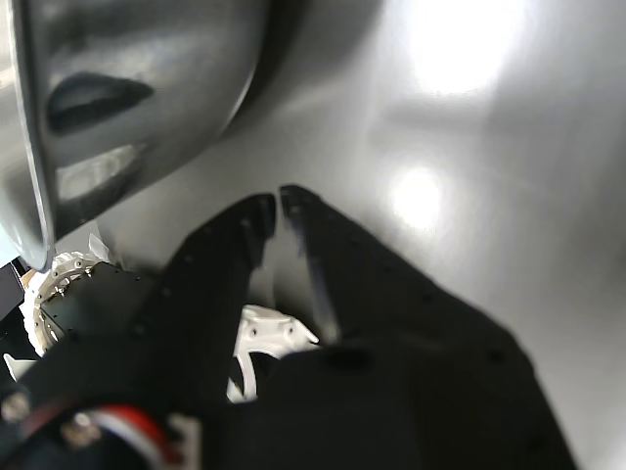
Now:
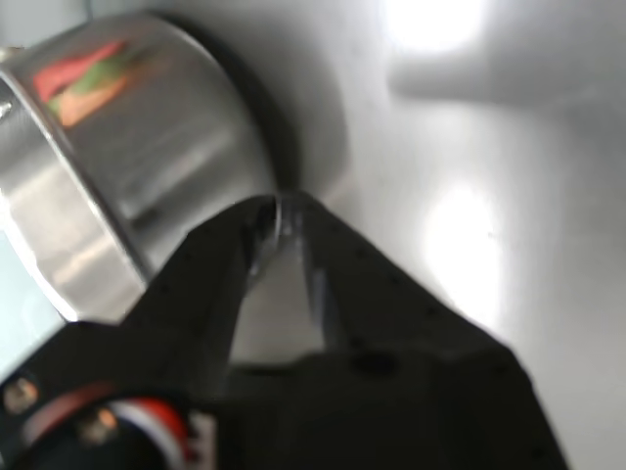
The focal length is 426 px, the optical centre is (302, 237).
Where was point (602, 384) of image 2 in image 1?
[573, 422]
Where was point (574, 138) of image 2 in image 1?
out of view
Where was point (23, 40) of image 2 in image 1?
out of view
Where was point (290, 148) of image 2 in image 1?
[297, 0]
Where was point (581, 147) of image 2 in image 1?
out of view
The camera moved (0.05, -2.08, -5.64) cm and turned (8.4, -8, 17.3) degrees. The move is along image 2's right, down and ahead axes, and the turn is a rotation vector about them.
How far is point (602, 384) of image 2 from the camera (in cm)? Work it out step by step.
Same point in image 1: (573, 422)
Lens distortion: too large to triangulate
Depth by eye ≈ 16.8 cm
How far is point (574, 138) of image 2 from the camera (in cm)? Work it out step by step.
Same point in image 1: out of view, so can't triangulate
Depth by eye ≈ 12.1 cm
